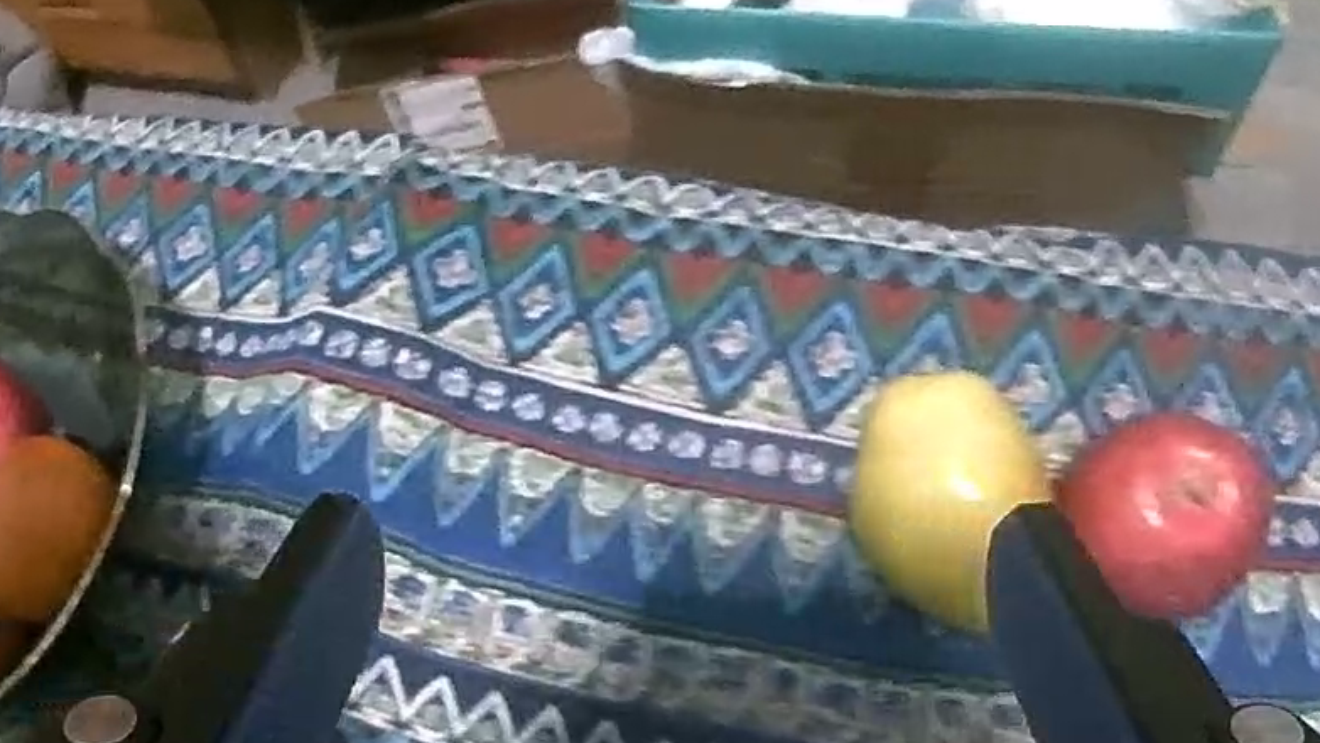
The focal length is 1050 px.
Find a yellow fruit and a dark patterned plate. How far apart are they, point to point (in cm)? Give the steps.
Yellow fruit: pixel (944, 460), depth ≈ 29.4 cm
Dark patterned plate: pixel (26, 292), depth ≈ 42.1 cm
Gap in the image plane ≈ 38.7 cm
Depth gap = 42.1 - 29.4 = 12.7 cm
Total distance = sqrt(gap in the image plane^2 + depth gap^2) = sqrt(38.7^2 + 12.7^2) = 40.7 cm
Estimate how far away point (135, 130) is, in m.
0.453
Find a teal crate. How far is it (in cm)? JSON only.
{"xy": [1216, 63], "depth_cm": 49.0}
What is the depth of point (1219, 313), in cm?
35.6
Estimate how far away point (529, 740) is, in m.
0.301
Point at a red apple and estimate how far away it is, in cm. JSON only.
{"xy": [1168, 498], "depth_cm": 28.2}
